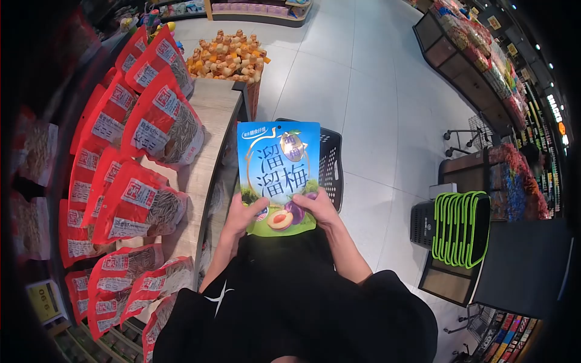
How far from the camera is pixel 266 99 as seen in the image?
59.99 inches

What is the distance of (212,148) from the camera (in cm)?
53.9

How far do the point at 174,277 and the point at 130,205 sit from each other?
22.4 centimetres

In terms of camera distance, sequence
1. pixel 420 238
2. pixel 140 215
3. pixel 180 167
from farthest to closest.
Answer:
pixel 420 238
pixel 180 167
pixel 140 215

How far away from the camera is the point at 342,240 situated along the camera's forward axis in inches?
15.92

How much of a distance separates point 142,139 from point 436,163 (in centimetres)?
257.9

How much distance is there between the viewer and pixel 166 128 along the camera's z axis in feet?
1.171

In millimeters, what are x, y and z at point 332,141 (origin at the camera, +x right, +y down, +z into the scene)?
(223, -280, 1067)

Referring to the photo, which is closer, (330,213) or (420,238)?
(330,213)

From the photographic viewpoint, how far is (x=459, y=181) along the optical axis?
55.82 inches

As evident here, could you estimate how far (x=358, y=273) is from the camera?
0.388m

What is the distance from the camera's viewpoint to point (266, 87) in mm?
1562

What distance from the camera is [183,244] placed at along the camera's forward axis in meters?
0.495

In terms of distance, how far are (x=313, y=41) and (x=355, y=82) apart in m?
0.754

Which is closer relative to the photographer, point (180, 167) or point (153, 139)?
point (153, 139)

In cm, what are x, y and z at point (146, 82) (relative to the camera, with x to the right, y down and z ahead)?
(-42.0, -30.2, 33.4)

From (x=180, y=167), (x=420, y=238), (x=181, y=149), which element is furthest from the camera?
(x=420, y=238)

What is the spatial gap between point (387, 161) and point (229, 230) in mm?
1667

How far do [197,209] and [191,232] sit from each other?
0.251 feet

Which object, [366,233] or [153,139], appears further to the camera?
[366,233]

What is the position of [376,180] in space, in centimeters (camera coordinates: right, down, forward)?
(74.8, -8.0, 160.0)

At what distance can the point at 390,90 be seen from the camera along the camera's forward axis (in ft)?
6.066

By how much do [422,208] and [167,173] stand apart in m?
1.863
